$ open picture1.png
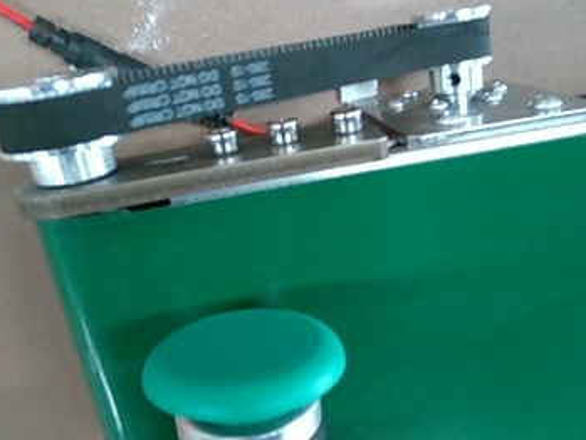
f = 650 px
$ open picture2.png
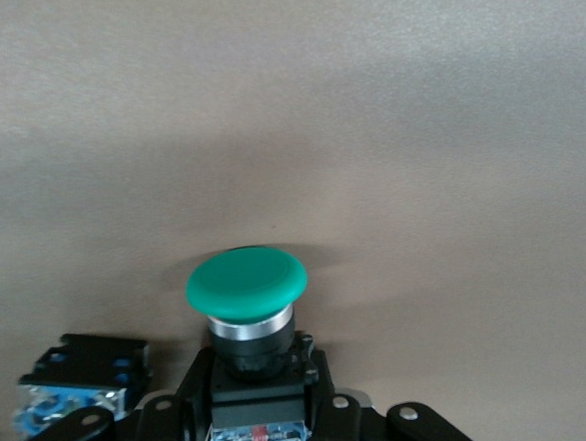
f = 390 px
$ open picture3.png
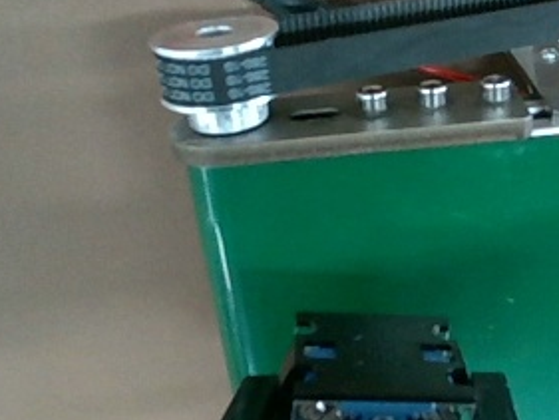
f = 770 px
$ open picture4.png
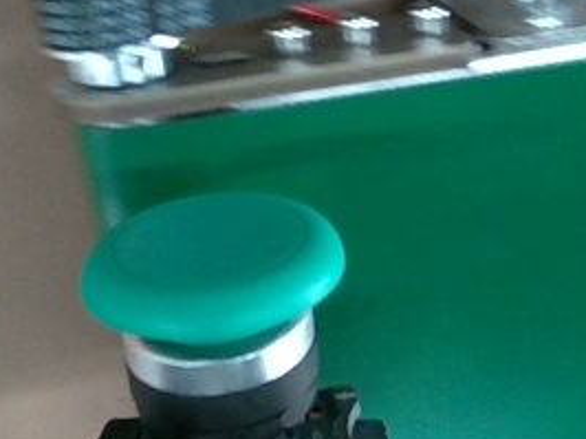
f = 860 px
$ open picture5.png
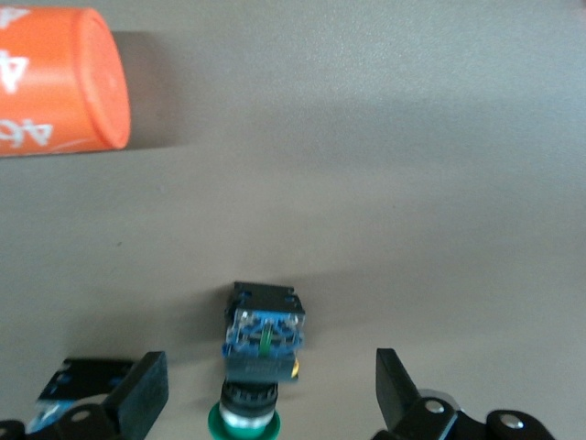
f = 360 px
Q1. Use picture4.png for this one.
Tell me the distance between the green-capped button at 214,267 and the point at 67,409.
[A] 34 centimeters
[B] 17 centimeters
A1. [B]

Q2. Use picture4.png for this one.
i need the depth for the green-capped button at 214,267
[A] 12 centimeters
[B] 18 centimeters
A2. [A]

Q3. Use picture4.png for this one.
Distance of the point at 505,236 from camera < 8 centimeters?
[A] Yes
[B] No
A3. [B]

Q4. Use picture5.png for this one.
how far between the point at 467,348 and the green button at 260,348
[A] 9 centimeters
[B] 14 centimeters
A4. [B]

